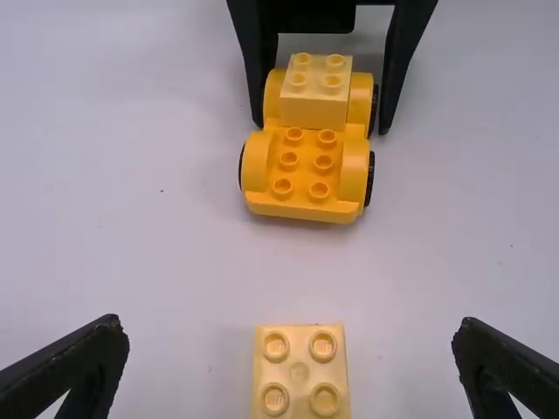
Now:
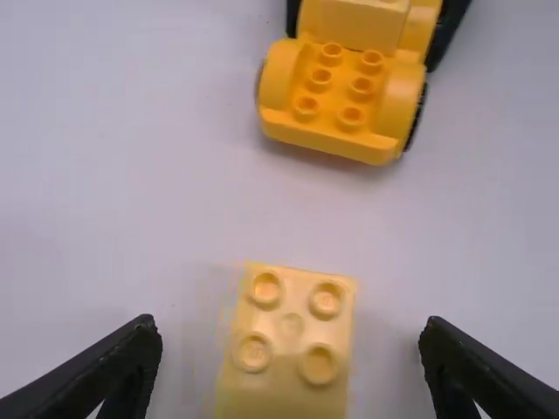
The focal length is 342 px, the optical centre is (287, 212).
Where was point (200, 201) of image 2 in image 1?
[206, 275]
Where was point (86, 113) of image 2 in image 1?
[95, 212]
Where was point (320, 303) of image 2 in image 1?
[319, 350]
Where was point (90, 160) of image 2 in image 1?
[106, 254]
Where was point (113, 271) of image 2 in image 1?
[143, 349]
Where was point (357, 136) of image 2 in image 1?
[326, 205]
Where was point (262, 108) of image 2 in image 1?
[247, 192]
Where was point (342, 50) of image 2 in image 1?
[303, 131]
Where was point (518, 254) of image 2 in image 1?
[470, 277]
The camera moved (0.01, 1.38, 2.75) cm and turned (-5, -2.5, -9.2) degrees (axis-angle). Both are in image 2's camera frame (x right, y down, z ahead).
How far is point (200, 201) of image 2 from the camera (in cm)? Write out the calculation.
In image 1: (206, 275)
Lens distortion: small
Without the rotation = (206, 275) rotated by (5, 2.5, 9.2) degrees = (216, 232)
Disparity in y = 232 - 201 = 31 px
Pixels from centre = 232 - 212 = 20 px
Depth = (focal length * move down - pixels from centre * move ahead) / disparity = (342 * 1.38 - 20 * 2.75) / 31 = (471.96 - 55) / 31 = 416.96 / 31 = 13.5 cm
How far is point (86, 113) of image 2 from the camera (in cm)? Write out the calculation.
In image 1: (95, 212)
Lens distortion: small
Without the rotation = (95, 212) rotated by (5, 2.5, 9.2) degrees = (118, 153)
Disparity in y = 153 - 113 = 40 px
Pixels from centre = 153 - 212 = -59 px
Depth = (focal length * move down - pixels from centre * move ahead) / disparity = (342 * 1.38 - (-59) * 2.75) / 40 = (471.96 - (-162.25)) / 40 = 634.21 / 40 = 15.9 cm
